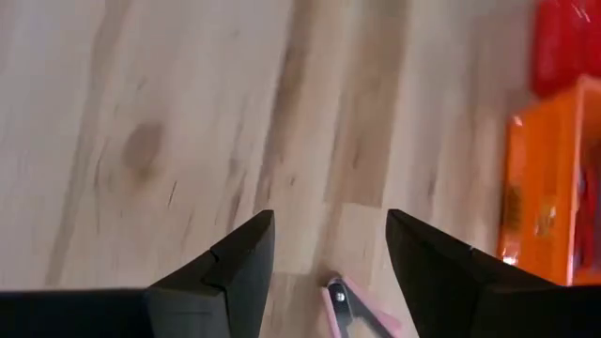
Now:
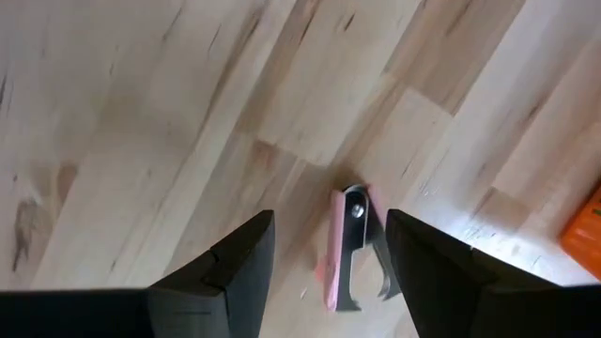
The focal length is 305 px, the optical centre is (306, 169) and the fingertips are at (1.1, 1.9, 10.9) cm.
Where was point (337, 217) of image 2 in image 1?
[327, 304]
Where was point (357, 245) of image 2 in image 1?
[347, 323]
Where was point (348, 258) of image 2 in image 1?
[345, 332]
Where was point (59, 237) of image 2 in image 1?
out of view
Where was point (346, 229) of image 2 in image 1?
[337, 312]
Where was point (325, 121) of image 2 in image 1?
[298, 243]
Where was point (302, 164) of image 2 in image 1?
[293, 277]
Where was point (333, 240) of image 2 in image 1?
[330, 321]
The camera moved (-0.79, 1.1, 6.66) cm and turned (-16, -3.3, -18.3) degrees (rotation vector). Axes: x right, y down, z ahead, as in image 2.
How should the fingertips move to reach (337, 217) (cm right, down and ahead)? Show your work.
Same point in image 1: (327, 304)
Lens distortion: small
Corrected for the turn = (327, 304) rotated by (16, 3.3, 18.3) degrees = (315, 215)
Shift in x = 315 - 337 = -22 px
Pixels from centre = 315 - 306 = 9 px
Depth = (focal length * move right - pixels from centre * move ahead) / shift = (305 * (-0.79) - 9 * 6.66) / (-22) = (-240.95 - 59.94) / (-22) = -300.89 / (-22) = 13.7 cm
Right of the camera = (x - centre x) * depth / focal length = (337 - 306) * 13.7 / 305 = 1.4 cm
Down from the camera = (y - centre y) * depth / focal length = (217 - 169) * 13.7 / 305 = 2.2 cm
From the fingertips = (right, down, depth) - fingertips = (1.4, 2.2, 13.7) - (1.1, 1.9, 10.9) = (0.3, 0.3, 2.8) cm
Is that point where the fingertips would close? no
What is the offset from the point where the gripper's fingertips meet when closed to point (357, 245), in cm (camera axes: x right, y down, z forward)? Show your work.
Same point in image 1: (347, 323)
Lens distortion: small
Corrected for the turn = (347, 323) rotated by (16, 3.3, 18.3) degrees = (327, 236)
Shift in x = 327 - 357 = -30 px
Pixels from centre = 327 - 306 = 21 px
Depth = (focal length * move right - pixels from centre * move ahead) / shift = (305 * (-0.79) - 21 * 6.66) / (-30) = (-240.95 - 139.86) / (-30) = -380.81 / (-30) = 12.7 cm
Right of the camera = (x - centre x) * depth / focal length = (357 - 306) * 12.7 / 305 = 2.1 cm
Down from the camera = (y - centre y) * depth / focal length = (245 - 169) * 12.7 / 305 = 3.2 cm
From the fingertips = (right, down, depth) - fingertips = (2.1, 3.2, 12.7) - (1.1, 1.9, 10.9) = (1.0, 1.3, 1.8) cm
Is that point where the fingertips would close? no
